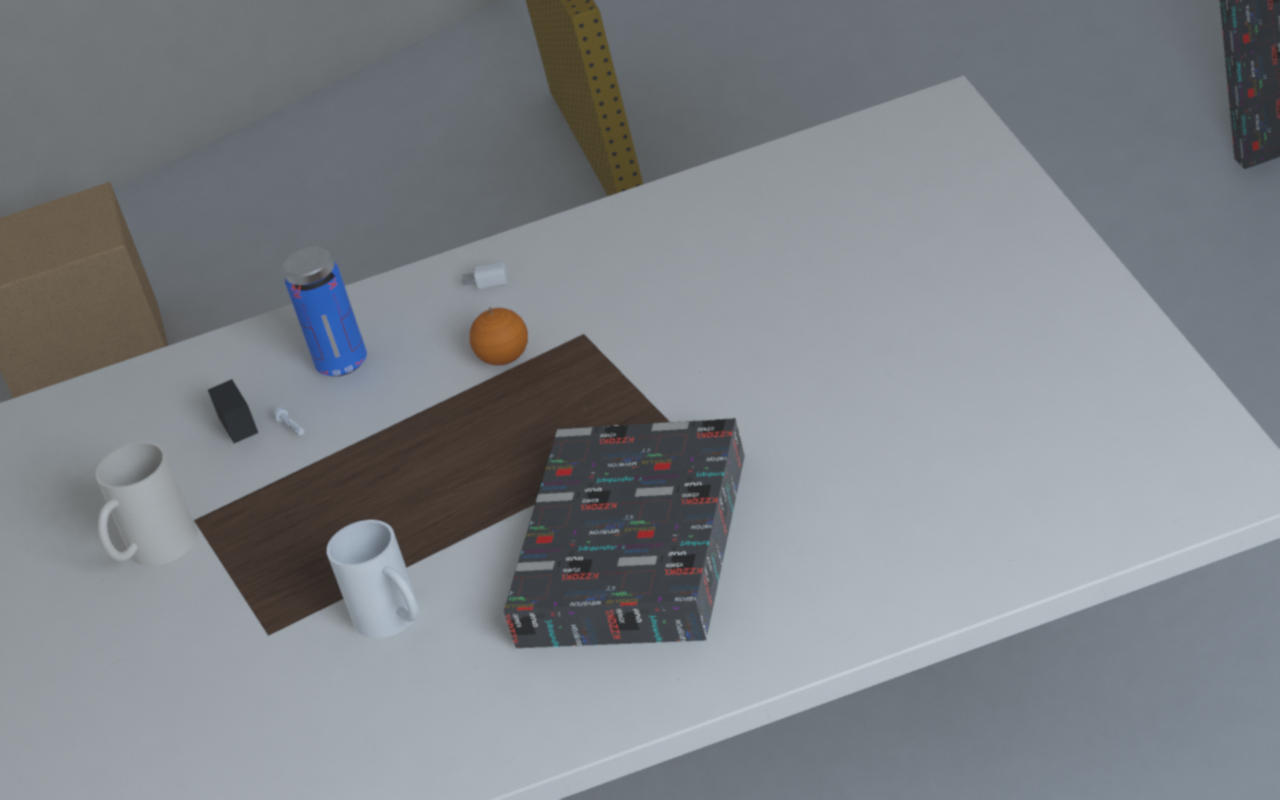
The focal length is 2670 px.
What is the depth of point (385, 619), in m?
2.694
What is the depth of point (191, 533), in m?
2.895
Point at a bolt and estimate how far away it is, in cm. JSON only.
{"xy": [284, 417], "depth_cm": 303.3}
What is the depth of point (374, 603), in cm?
268.0
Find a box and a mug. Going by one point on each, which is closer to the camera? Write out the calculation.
Box: pixel (233, 411), depth: about 301.1 cm
Mug: pixel (373, 579), depth: about 266.3 cm
Compare the depths: 266.3 < 301.1
Closer to the camera: mug
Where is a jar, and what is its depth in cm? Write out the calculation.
Pixel: (324, 311)
Edge pixels: (302, 249), (346, 374)
Apparent size = sqrt((346 - 302)^2 + (374 - 249)^2) = 133 px
Actual size: about 15.6 cm
Distance from the camera = focal length * actual size / apparent size = 2670 * 15.6 / 133 = 313.2 cm
